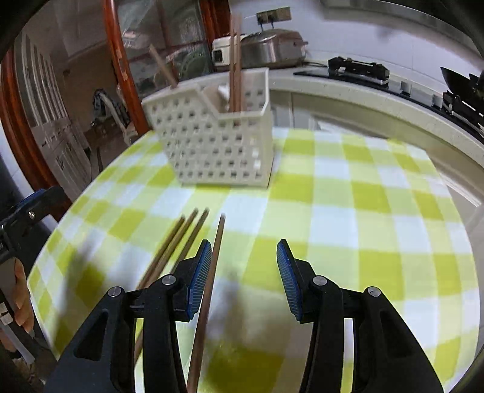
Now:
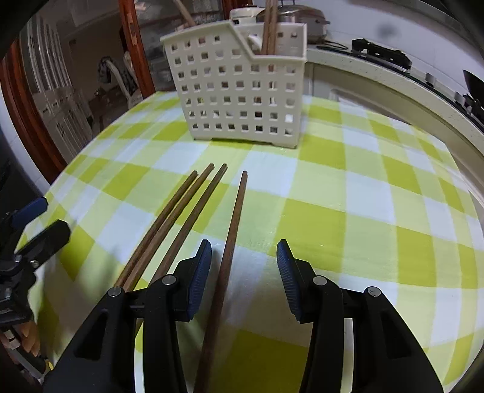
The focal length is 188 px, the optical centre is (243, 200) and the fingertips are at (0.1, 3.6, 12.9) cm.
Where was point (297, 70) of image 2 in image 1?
[257, 122]
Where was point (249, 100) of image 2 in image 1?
[221, 152]
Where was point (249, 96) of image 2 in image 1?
[221, 149]
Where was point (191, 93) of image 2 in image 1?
[174, 148]
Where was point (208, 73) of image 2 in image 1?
[185, 130]
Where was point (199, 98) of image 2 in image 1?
[181, 152]
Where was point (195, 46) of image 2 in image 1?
[171, 107]
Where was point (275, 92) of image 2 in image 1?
[242, 143]
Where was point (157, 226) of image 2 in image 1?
[155, 264]
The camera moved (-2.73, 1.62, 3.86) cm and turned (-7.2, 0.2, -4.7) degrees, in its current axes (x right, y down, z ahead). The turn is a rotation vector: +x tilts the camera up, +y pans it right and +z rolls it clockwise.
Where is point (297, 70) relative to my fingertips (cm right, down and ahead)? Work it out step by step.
In image 1: (257, 122)
Lens distortion: too large to triangulate
Estimated depth ≈ 13.5 cm
Right of the camera ≈ 4.9 cm
Down from the camera ≈ -11.8 cm
Offset = (right, down, depth) - fingertips = (4.9, -11.8, 13.5) - (0.1, 3.6, 12.9) = (4.8, -15.4, 0.6) cm
If I closed now, would that point be between the fingertips? no
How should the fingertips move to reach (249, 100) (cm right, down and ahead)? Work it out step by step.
In image 1: (221, 152)
Lens distortion: large, but it mostly cancels out here
Corrected for the turn = (221, 152) rotated by (7.2, -0.2, 4.7) degrees = (225, 124)
Shift in x = 225 - 249 = -24 px
Pixels from centre = 225 - 243 = -18 px
Depth = (focal length × move right - pixels from centre × move ahead) / shift = (188 × (-2.73) - (-18) × 3.86) / (-24) = (-513.24 - (-69.48)) / (-24) = -443.76 / (-24) = 18.5 cm
Right of the camera ≈ 0.6 cm
Down from the camera ≈ -10.9 cm
Offset = (right, down, depth) - fingertips = (0.6, -10.9, 18.5) - (0.1, 3.6, 12.9) = (0.5, -14.5, 5.6) cm
If I closed now, would that point be between the fingertips? no
